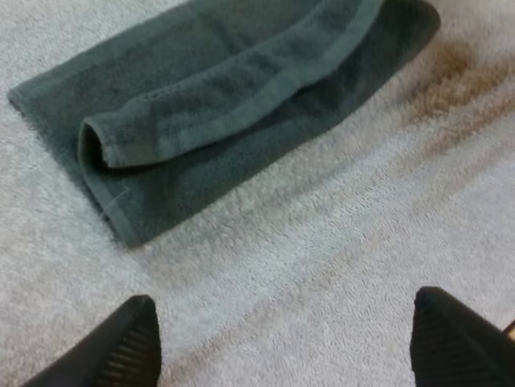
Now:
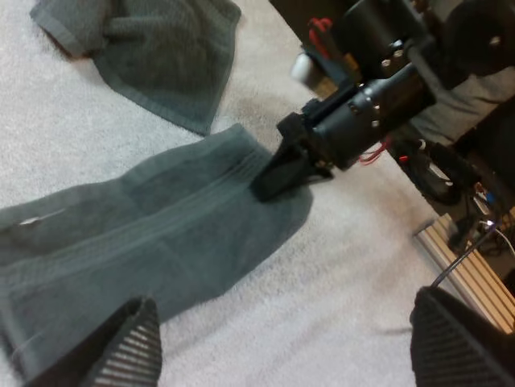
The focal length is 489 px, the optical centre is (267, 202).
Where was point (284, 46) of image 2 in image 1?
out of view
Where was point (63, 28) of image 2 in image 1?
out of view
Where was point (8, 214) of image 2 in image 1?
[142, 26]
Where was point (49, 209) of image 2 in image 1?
[184, 19]
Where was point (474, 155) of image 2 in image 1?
out of view
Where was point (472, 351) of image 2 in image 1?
on the gripper
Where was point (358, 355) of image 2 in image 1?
out of view
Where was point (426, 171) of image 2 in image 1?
out of view
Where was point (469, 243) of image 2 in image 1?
out of view
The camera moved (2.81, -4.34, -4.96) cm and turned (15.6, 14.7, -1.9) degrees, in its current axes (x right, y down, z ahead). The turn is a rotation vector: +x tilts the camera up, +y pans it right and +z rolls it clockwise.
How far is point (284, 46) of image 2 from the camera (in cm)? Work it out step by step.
Match in image 1: out of view, so can't triangulate
Depth: about 73.1 cm
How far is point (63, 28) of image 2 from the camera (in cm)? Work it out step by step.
Match in image 1: out of view, so can't triangulate
Depth: about 47.5 cm
